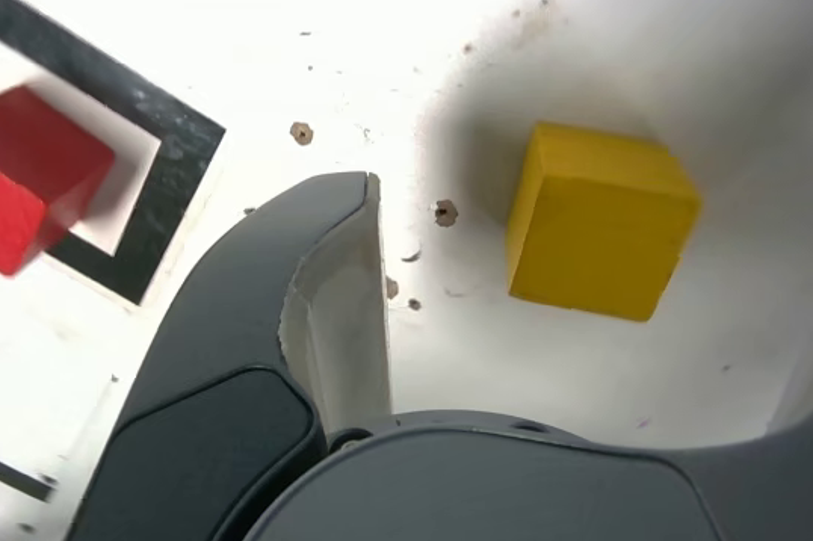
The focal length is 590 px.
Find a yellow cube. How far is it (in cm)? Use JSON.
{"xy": [599, 219], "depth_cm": 15.0}
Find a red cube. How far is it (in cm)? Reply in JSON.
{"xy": [2, 177], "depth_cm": 17.6}
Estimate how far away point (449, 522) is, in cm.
5.3
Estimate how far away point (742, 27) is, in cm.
15.8
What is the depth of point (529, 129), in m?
0.182
